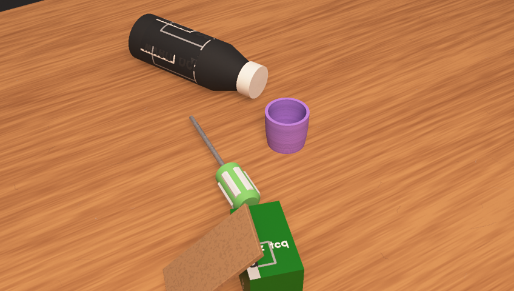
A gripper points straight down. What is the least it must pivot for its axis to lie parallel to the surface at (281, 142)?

5 deg

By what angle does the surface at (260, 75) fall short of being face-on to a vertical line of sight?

90 deg

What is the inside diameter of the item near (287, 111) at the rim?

3.1 cm

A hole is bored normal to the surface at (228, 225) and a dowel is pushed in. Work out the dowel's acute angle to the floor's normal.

41 deg

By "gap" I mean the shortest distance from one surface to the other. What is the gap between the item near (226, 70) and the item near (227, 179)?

3.9 cm

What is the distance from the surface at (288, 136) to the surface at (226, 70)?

9.0 cm

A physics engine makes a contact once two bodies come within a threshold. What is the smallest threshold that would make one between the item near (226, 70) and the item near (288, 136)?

3.3 cm

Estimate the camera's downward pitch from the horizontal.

42 deg

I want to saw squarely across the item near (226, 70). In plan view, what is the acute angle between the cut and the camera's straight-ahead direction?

34 deg

